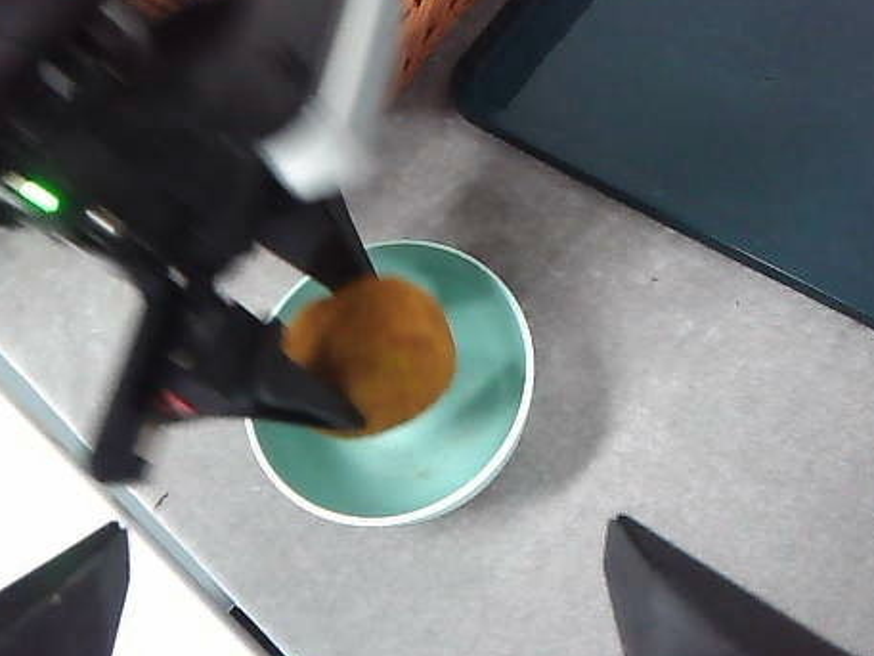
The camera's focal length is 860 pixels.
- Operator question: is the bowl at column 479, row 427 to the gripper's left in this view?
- No.
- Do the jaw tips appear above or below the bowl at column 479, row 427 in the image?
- Below.
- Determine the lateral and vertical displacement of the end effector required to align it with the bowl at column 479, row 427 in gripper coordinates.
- Right: 5 cm / down: 9 cm.
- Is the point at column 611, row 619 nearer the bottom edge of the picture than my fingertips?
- Yes.
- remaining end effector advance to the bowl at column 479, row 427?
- About 22 cm.
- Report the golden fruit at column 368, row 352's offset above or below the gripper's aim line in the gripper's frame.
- Down: 4 cm.
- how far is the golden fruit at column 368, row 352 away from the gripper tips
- About 17 cm.
